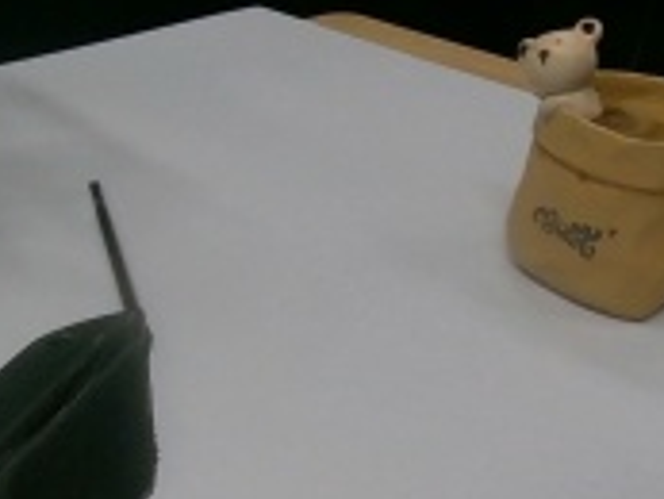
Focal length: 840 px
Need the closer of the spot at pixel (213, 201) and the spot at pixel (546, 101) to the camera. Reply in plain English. The spot at pixel (546, 101) is nearer the lens.
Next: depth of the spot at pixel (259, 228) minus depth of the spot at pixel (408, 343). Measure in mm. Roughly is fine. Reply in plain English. 83mm behind.
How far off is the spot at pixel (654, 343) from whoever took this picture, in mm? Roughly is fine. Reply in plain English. 313mm.
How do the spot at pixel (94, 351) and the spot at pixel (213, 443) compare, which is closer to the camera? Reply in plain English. The nearer one is the spot at pixel (94, 351).
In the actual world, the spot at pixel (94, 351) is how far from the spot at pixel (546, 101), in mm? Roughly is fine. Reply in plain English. Estimated: 266mm.
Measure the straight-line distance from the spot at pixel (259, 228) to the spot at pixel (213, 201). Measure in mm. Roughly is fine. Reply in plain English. About 38mm apart.
